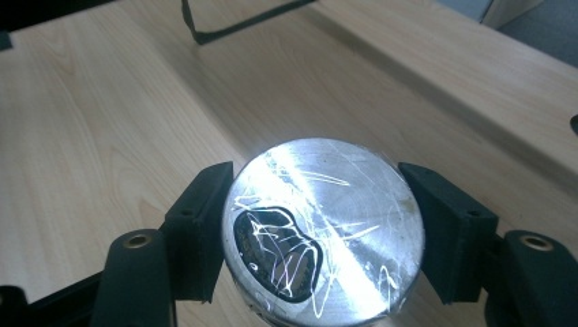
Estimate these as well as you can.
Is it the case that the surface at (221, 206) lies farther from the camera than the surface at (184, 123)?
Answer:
Nope
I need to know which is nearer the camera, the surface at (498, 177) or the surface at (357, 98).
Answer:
The surface at (498, 177), it seems.
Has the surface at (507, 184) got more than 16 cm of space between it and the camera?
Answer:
Yep
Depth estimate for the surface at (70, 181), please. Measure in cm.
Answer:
About 30.7 cm from the camera.
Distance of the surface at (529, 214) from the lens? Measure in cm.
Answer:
Looks like 27.7 cm.
